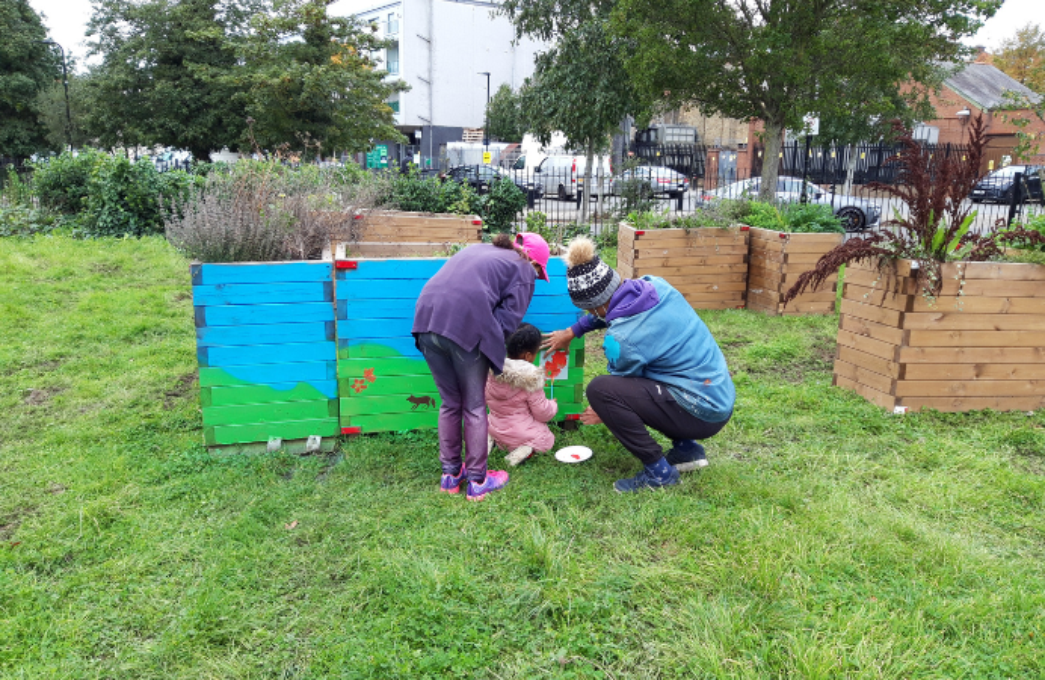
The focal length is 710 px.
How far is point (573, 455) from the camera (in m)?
4.258
